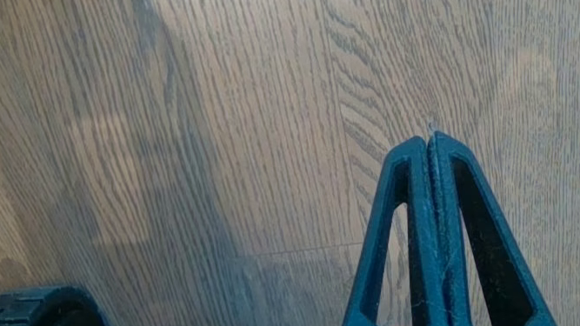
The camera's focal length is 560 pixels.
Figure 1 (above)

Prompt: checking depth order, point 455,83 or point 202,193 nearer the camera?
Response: point 455,83

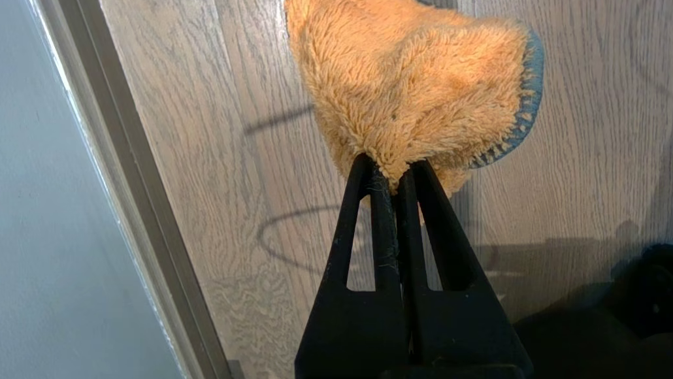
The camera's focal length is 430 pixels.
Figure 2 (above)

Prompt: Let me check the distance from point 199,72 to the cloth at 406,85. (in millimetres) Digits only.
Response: 372

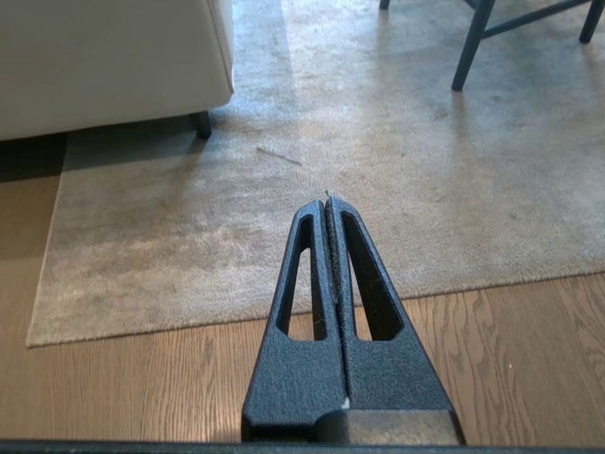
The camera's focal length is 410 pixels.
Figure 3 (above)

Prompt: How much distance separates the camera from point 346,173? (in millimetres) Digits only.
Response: 881

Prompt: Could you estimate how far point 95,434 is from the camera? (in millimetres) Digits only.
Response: 622

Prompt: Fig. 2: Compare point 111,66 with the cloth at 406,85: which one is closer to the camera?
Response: cloth at 406,85

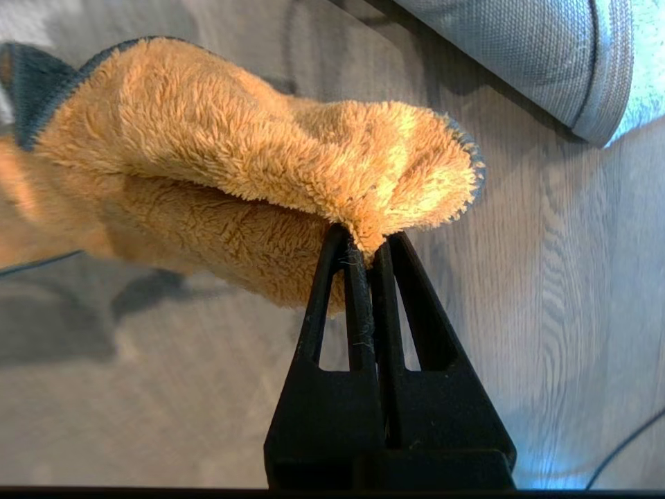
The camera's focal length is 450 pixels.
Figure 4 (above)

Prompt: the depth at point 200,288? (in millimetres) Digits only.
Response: 297

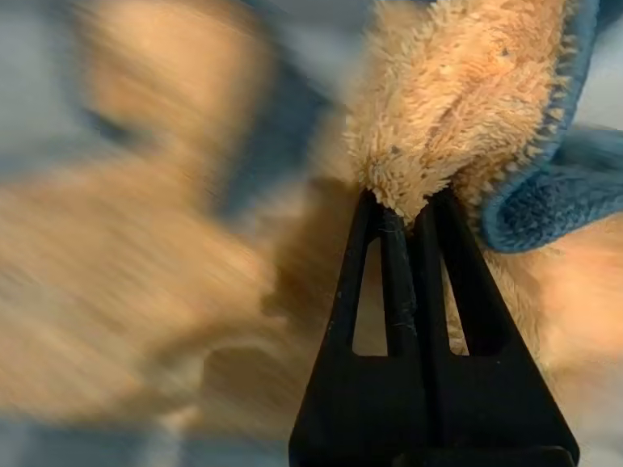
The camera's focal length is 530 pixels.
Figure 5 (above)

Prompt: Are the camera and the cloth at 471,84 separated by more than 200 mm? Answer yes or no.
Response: No.

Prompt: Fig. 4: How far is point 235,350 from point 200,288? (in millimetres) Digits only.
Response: 56

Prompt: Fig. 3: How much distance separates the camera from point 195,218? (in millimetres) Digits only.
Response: 847

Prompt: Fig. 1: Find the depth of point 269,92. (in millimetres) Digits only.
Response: 461

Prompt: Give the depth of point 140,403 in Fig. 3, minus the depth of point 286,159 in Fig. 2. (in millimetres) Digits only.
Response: 193

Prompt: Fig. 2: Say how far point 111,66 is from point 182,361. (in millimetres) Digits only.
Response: 352

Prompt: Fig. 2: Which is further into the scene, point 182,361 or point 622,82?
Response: point 182,361

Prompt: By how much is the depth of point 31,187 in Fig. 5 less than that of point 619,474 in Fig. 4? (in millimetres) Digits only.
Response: 599

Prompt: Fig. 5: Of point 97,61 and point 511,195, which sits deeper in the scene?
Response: point 97,61

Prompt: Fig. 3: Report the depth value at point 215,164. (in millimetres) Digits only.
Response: 912

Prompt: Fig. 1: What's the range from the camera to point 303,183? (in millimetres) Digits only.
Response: 487

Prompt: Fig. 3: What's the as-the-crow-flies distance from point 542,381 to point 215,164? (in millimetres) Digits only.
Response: 747

